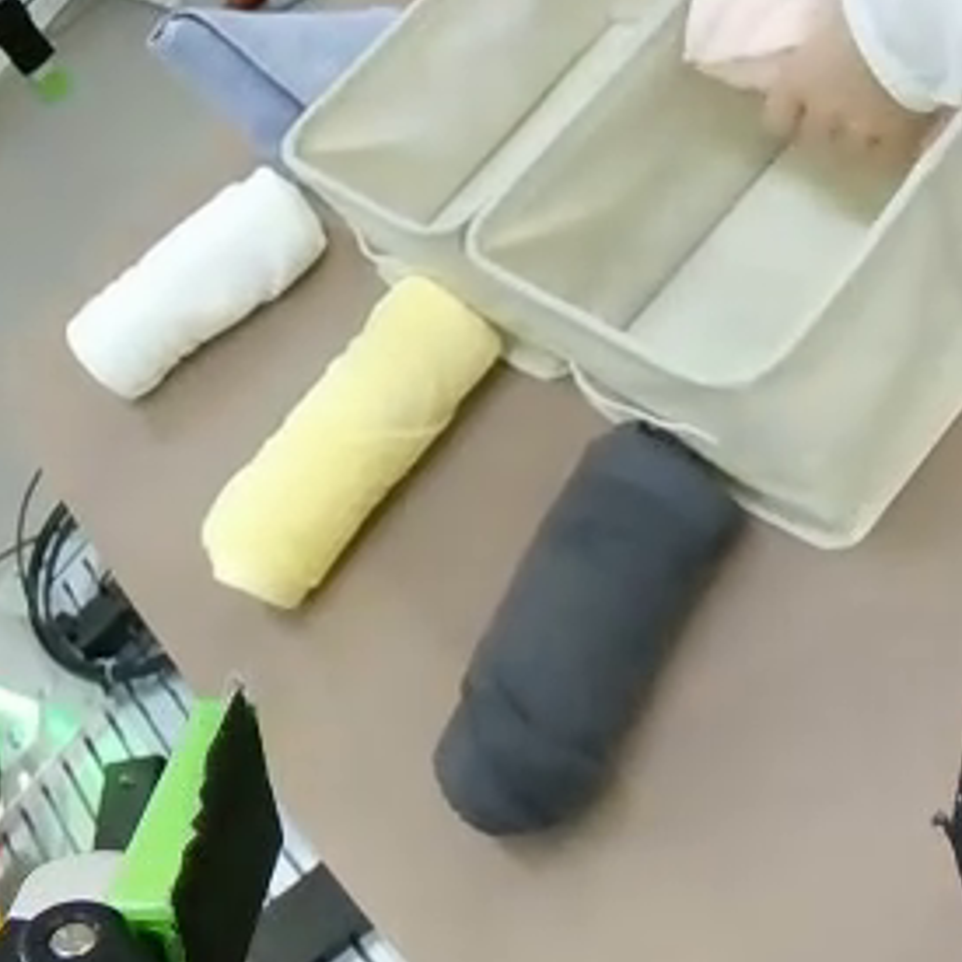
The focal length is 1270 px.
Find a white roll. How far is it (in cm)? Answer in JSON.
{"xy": [250, 243], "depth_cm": 92.2}
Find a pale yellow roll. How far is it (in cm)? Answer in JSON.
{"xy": [369, 421], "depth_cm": 74.0}
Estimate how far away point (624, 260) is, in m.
0.739
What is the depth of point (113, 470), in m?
0.941
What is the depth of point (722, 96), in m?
0.741
